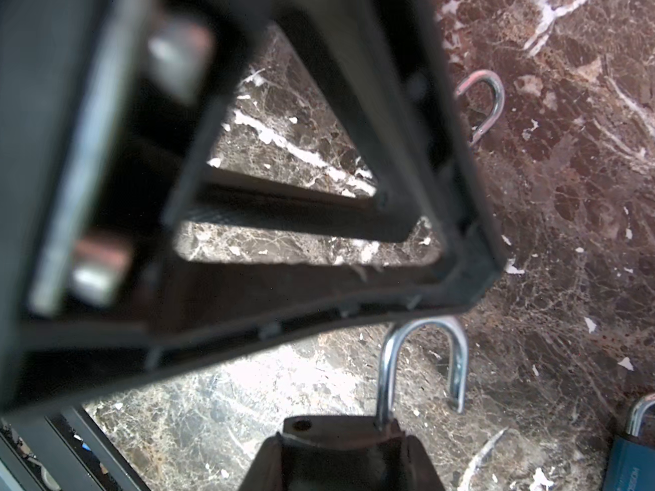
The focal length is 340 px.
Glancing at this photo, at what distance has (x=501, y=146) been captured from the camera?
204 mm

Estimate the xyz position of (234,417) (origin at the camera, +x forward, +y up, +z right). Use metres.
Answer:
(0.205, -0.100, -0.057)

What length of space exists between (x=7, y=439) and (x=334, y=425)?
25.9 cm

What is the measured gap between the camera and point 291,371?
204mm

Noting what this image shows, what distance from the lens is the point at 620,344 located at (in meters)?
0.187

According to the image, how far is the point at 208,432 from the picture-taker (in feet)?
0.676

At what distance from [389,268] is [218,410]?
0.184 m

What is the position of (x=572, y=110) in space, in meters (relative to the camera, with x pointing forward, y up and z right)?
(0.201, 0.075, 0.147)

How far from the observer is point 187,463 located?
206 millimetres

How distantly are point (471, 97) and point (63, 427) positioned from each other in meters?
0.323

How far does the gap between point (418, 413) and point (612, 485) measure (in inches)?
4.22

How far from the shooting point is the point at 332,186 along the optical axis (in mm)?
212

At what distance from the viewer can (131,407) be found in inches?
8.36

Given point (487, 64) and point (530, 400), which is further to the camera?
point (487, 64)

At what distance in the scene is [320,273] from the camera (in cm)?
6.1

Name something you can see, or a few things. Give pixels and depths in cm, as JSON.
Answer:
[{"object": "open padlock", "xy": [341, 482], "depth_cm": 8.1}]
